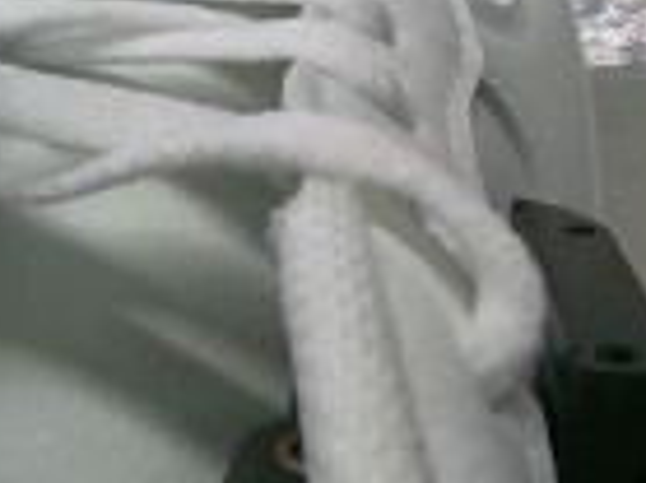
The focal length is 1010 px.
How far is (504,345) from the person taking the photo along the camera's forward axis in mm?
72

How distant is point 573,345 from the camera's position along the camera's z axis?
3.13 inches

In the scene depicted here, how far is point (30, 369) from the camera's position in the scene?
100mm

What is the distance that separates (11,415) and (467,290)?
0.049 metres

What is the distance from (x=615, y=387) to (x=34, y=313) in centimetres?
5.6

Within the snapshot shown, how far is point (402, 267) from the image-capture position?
74mm

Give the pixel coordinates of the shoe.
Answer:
(174,345)

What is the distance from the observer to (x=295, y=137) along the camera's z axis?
0.079 meters

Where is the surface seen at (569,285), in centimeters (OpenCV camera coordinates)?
(2.2, 0.4, 9.0)

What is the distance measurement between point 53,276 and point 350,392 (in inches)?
1.80

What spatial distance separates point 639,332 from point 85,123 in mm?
49

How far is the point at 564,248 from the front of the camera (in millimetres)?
99

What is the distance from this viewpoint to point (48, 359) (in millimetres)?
100

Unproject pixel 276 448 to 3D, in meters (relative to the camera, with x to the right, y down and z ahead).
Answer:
(-0.003, 0.015, 0.074)

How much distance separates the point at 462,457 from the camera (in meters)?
0.062
